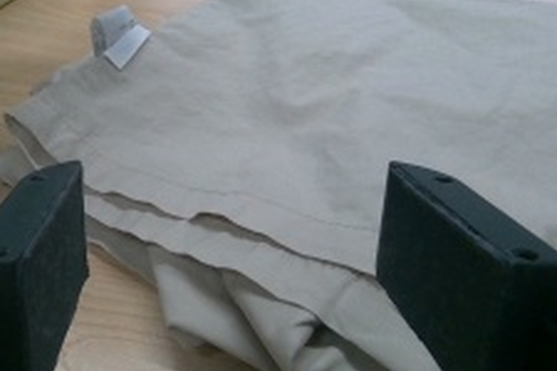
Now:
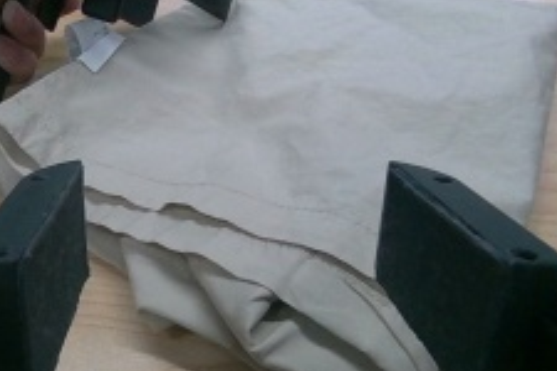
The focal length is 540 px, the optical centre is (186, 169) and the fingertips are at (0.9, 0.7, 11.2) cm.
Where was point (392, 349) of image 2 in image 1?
out of view
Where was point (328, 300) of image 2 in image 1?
[375, 327]
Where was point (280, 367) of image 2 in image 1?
out of view
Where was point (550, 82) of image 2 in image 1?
out of view
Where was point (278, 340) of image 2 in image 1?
[322, 369]
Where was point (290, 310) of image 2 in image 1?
[335, 336]
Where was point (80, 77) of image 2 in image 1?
[105, 74]
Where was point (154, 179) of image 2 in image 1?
[184, 185]
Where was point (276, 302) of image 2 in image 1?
[319, 327]
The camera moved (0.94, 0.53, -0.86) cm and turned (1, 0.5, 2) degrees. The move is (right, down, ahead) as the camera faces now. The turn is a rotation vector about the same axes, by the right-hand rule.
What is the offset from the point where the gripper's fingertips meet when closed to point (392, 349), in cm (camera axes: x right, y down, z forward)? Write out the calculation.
In image 1: out of view, so can't triangulate
Estimated depth ≈ 12.8 cm
Right of the camera = (x − centre x) × depth / focal length = (392 − 186) × 12.8 / 540 = 4.9 cm
Down from the camera = (y − centre y) × depth / focal length = (349 − 169) × 12.8 / 540 = 4.3 cm
Offset = (right, down, depth) − fingertips = (4.9, 4.3, 12.8) − (0.9, 0.7, 11.2) = (4.0, 3.6, 1.6) cm
Is that point where the fingertips would close? no
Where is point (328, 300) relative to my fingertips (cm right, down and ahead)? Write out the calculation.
In image 1: (375, 327)
Lens distortion: small
Corrected for the turn = (375, 327) rotated by (-1, -0.5, -2) degrees = (376, 330)
Parallax in x = 376 − 328 = 48 px
Pixels from centre = 376 − 186 = 190 px
Depth = (focal length × move right − pixels from centre × move ahead) / parallax = (540 × 0.94 − 190 × (-0.86)) / 48 = (507.6 − (-163.4)) / 48 = 671 / 48 = 14.0 cm
Right of the camera = (x − centre x) × depth / focal length = (328 − 186) × 14.0 / 540 = 3.7 cm
Down from the camera = (y − centre y) × depth / focal length = (300 − 169) × 14.0 / 540 = 3.4 cm
Offset = (right, down, depth) − fingertips = (3.7, 3.4, 14.0) − (0.9, 0.7, 11.2) = (2.8, 2.7, 2.8) cm
Is that point where the fingertips would close? no
